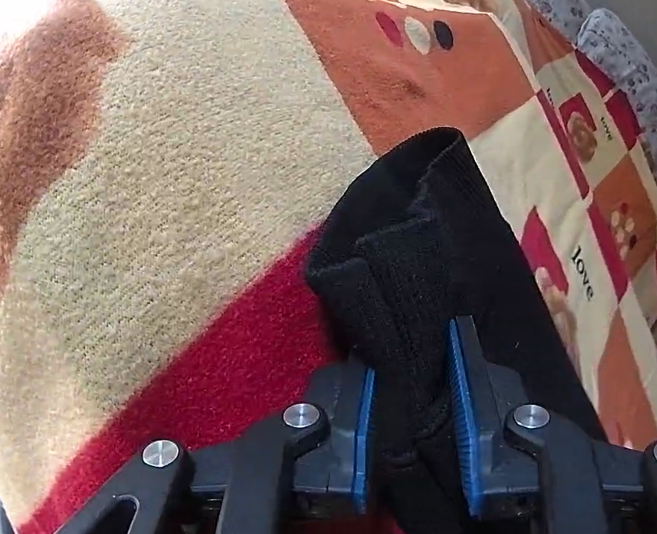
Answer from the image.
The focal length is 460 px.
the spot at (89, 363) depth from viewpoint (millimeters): 86
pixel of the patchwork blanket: (179, 151)
